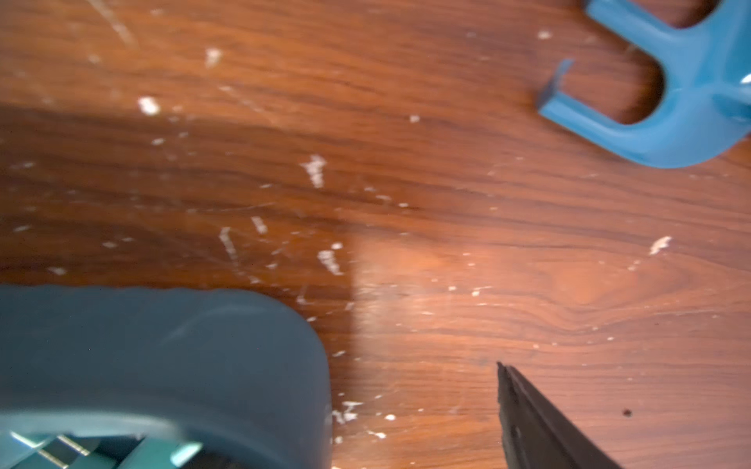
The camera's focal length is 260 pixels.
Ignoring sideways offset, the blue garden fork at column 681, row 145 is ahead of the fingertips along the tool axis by 4.8 centimeters.
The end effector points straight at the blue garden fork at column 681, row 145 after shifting 11.8 centimeters to the right and 7.1 centimeters up.
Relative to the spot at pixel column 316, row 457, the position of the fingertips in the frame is higher.
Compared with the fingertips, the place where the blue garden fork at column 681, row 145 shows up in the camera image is higher.
